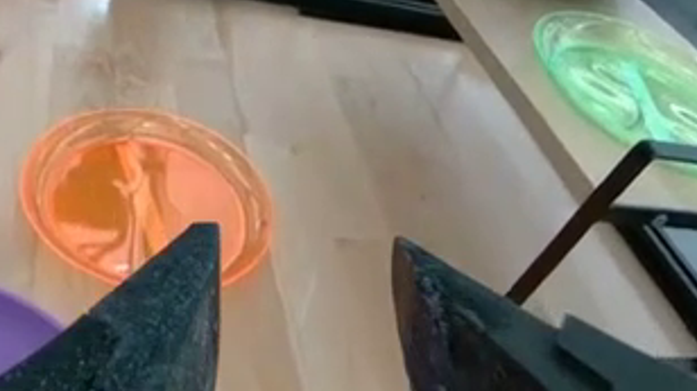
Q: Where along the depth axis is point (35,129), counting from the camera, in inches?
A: I'd say 17.6 inches.
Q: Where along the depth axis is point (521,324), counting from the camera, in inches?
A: I'd say 3.1 inches.
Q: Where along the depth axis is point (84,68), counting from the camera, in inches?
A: I'd say 20.1 inches.
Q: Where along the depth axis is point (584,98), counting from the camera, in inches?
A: I'd say 16.1 inches.
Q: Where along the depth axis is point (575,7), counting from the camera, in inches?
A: I'd say 20.4 inches.
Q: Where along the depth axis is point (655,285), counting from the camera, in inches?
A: I'd say 22.6 inches.
